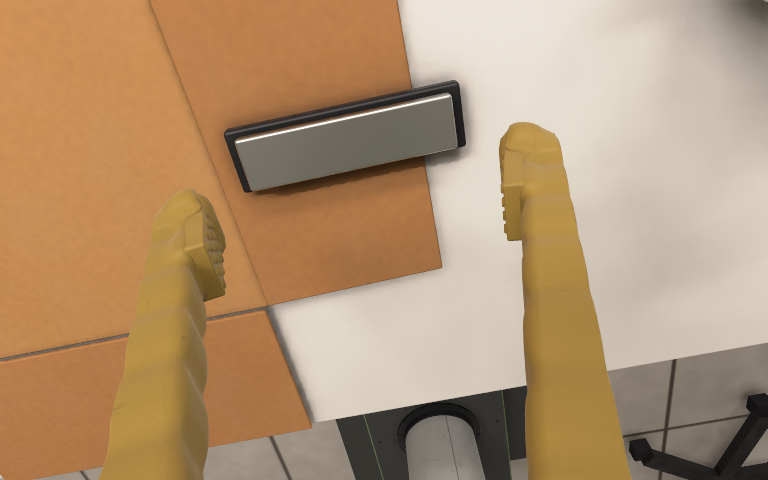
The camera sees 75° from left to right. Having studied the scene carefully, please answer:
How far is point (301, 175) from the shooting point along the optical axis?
25.2 centimetres

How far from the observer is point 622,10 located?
0.242 m

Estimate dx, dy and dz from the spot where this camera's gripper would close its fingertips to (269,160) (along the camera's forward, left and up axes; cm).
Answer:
(7.4, 4.8, 2.2)

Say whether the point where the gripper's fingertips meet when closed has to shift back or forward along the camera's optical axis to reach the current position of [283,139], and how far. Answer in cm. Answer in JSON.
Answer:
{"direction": "forward", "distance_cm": 7.0}

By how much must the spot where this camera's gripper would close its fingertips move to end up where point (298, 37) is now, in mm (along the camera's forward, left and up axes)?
(64, 31, 78)

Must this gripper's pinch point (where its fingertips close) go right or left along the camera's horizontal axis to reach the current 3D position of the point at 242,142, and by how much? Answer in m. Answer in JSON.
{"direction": "left", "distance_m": 0.059}

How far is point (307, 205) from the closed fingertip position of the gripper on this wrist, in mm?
110

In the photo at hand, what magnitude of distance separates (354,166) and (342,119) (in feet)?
0.080

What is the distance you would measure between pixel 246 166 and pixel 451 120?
0.104 m

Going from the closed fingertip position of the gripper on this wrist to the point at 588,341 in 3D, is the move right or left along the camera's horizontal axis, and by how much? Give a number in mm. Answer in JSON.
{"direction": "right", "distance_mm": 42}

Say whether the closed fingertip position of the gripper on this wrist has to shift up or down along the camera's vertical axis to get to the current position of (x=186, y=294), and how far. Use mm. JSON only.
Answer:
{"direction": "down", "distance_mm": 31}

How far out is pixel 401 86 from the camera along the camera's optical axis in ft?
0.823

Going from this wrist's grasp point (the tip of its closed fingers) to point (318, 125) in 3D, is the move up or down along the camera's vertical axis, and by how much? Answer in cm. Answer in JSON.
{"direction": "up", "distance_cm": 3.8}

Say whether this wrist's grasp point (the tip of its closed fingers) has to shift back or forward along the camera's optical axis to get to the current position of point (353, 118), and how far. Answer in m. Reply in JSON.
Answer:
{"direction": "forward", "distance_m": 0.068}

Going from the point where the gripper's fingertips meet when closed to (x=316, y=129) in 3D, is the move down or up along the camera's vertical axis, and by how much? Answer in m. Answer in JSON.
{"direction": "up", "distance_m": 0.036}

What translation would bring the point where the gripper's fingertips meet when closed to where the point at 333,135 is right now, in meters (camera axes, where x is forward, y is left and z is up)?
(0.071, 0.016, 0.033)

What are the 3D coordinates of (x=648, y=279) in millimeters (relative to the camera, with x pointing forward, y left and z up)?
(320, -170, -25)

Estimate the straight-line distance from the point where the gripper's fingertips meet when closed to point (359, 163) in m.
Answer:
0.082

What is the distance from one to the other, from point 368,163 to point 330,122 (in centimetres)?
2.8

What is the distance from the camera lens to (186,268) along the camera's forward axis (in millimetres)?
132
